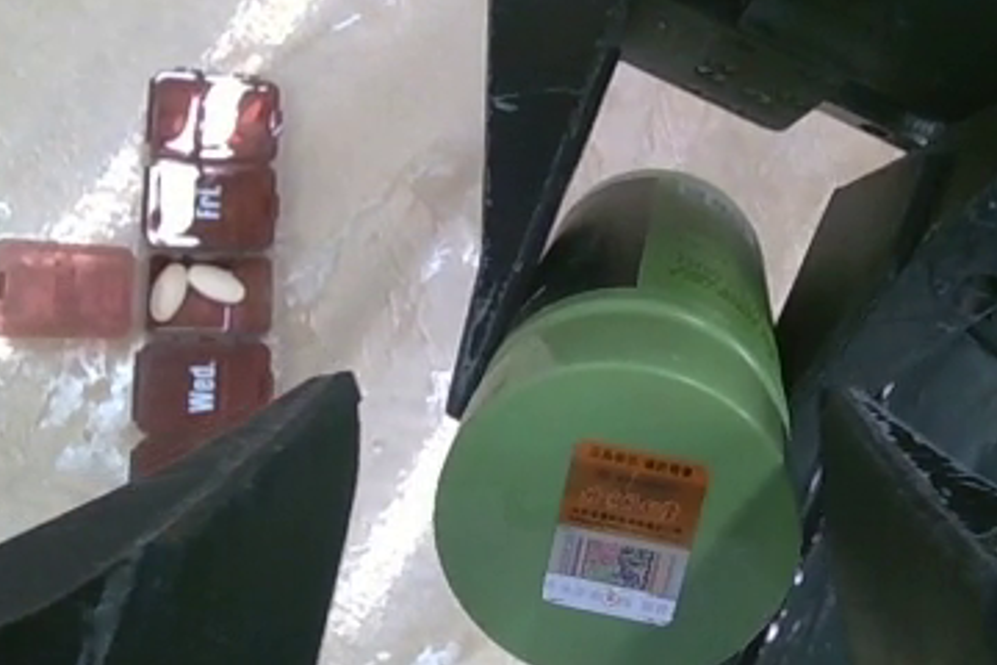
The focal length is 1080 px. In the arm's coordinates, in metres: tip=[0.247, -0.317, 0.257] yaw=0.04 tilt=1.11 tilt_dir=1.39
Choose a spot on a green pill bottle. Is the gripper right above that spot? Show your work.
Green pill bottle: at (616, 508)
Going straight down, the gripper lands at: (583, 397)
Offset right in the image ≈ 0.003 m
Offset up in the image ≈ -0.014 m
Image right, in the arm's axes = (cos(yaw), sin(yaw)) = (cos(0.04), sin(0.04)) = (0.999, 0.040)
Image up, in the arm's axes = (-sin(yaw), cos(yaw)) = (-0.040, 0.999)
Move = offset right × image right + offset up × image up = 0.003 × (0.999, 0.040) + (-0.014) × (-0.040, 0.999) = (0.004, -0.014) m
New position = tip + move = (0.247, -0.317) + (0.004, -0.014) = (0.251, -0.331) m
Length of the move = √(0.004² + (-0.014)²) = 0.015 m
Lined up (within 0.02 m)? 0.015 < 0.02, so yes
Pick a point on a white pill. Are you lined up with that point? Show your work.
White pill: at (211, 281)
Going straight down, the gripper lands at: (583, 397)
Offset right in the image ≈ -0.039 m
Offset up in the image ≈ 0.047 m
Image right, in the arm's axes = (cos(yaw), sin(yaw)) = (cos(0.04), sin(0.04)) = (0.999, 0.040)
Image up, in the arm's axes = (-sin(yaw), cos(yaw)) = (-0.040, 0.999)
Move = offset right × image right + offset up × image up = -0.039 × (0.999, 0.040) + 0.047 × (-0.040, 0.999) = (-0.041, 0.045) m
New position = tip + move = (0.247, -0.317) + (-0.041, 0.045) = (0.206, -0.272) m
Length of the move = √((-0.041)² + 0.045²) = 0.061 m
Lined up (within 0.02 m)? 0.061 ≥ 0.02, so no
